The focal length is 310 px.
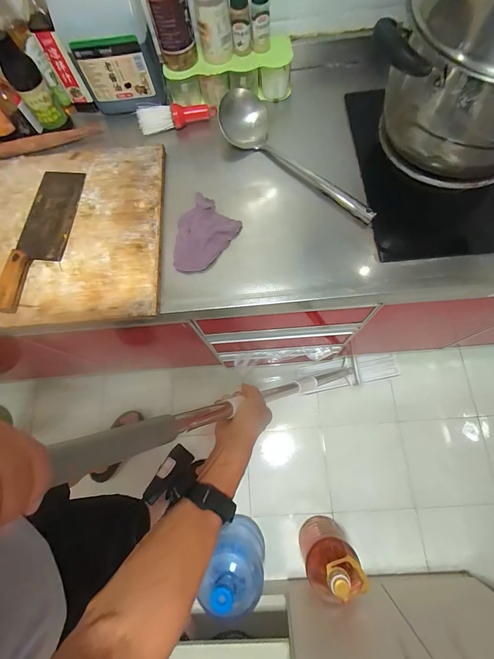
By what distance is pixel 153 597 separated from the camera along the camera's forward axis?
27.9 centimetres

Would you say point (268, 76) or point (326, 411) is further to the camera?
point (326, 411)

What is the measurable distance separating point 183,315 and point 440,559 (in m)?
1.192

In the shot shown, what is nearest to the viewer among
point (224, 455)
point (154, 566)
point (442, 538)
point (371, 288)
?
point (154, 566)

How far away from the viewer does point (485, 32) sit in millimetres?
376

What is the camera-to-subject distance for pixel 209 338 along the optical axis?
2.701 ft

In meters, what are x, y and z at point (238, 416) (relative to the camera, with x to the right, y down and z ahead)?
(-0.013, 0.134, 0.478)

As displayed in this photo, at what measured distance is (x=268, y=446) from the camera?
1.243 meters

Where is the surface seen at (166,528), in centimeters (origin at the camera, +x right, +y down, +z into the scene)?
(-8.7, 21.5, 33.4)

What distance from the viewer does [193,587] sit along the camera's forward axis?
0.297 m

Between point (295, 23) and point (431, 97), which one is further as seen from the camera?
point (295, 23)

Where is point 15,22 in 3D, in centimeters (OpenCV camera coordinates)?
(-44.2, -58.4, 59.1)

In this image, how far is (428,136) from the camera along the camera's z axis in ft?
1.580

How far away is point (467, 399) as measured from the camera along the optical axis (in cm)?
121.9

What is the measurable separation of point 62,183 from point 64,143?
0.119 m

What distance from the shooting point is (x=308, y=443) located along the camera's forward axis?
3.971 feet

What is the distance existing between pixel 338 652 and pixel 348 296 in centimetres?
77.4

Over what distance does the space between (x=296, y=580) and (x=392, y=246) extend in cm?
110.8

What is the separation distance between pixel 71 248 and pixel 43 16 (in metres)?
0.427

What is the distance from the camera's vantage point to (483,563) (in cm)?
103.9

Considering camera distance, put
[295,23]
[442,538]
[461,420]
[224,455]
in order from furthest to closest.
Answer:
[461,420], [442,538], [295,23], [224,455]

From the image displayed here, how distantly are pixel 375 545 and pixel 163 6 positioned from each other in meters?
1.554

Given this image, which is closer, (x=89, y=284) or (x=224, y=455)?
(x=224, y=455)
